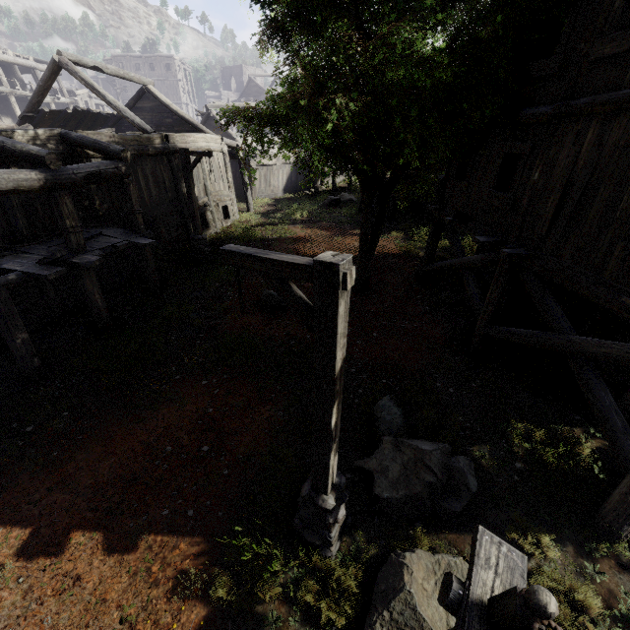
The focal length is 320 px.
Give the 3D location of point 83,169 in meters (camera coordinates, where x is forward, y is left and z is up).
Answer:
(8.99, 6.62, 4.14)

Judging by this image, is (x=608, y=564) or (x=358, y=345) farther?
(x=358, y=345)

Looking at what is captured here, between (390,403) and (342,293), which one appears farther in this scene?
(390,403)

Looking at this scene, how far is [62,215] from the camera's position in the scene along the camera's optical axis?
871 cm

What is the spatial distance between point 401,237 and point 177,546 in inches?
652

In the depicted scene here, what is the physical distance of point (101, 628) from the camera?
4.35 meters

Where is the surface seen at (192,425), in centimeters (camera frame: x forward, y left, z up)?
(724, 282, -255)

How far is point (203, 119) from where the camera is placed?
82.7ft

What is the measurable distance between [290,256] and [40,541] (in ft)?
21.3

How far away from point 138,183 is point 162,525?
43.0 ft

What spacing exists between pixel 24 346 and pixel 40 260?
225cm

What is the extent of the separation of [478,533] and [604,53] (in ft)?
25.6

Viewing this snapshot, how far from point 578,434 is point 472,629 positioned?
6.04 meters

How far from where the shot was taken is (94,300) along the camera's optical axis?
9.80 meters

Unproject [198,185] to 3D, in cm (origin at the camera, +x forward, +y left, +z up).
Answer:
(1694, 627, 696)

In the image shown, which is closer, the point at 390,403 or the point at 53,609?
the point at 53,609

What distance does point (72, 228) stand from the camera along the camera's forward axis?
8922mm

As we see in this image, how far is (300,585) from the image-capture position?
186 inches

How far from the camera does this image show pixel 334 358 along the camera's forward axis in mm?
3389

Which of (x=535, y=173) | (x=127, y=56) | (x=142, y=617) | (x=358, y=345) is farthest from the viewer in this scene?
(x=127, y=56)

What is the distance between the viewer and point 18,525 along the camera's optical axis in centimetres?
548

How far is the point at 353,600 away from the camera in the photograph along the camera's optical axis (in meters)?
4.44

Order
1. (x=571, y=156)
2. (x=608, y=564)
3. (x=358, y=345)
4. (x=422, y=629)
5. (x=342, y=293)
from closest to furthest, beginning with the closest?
1. (x=342, y=293)
2. (x=422, y=629)
3. (x=608, y=564)
4. (x=571, y=156)
5. (x=358, y=345)
